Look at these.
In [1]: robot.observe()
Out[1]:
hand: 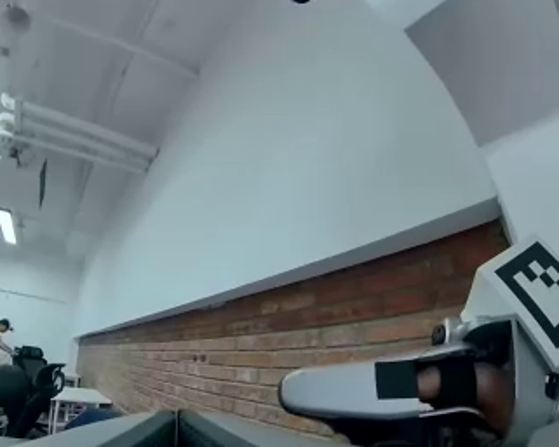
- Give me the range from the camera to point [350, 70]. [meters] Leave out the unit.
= 0.85
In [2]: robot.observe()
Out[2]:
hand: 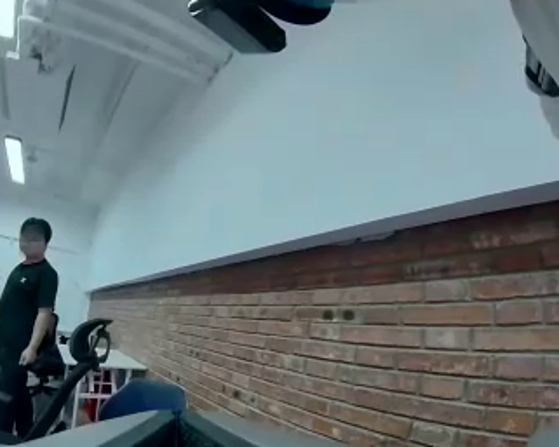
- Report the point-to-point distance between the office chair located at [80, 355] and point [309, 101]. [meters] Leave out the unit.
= 1.29
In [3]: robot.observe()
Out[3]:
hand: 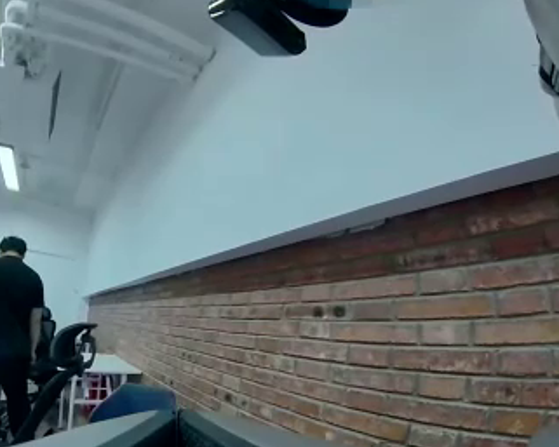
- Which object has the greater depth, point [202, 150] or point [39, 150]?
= point [39, 150]
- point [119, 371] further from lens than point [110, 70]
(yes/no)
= no
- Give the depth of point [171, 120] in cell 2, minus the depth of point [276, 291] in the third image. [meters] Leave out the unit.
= 1.40
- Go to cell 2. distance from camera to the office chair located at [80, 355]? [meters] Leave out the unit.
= 0.61
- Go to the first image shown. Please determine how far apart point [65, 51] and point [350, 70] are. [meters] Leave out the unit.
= 2.26
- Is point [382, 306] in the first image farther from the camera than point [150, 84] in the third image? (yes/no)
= no
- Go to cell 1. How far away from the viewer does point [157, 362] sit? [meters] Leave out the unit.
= 1.34
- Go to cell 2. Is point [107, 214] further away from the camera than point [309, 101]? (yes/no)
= yes
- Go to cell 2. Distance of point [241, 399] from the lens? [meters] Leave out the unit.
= 0.96
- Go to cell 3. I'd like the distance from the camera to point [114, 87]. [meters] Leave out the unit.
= 2.21
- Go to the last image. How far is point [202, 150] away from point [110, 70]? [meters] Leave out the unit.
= 1.70
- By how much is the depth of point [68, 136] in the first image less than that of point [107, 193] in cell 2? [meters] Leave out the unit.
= 2.47
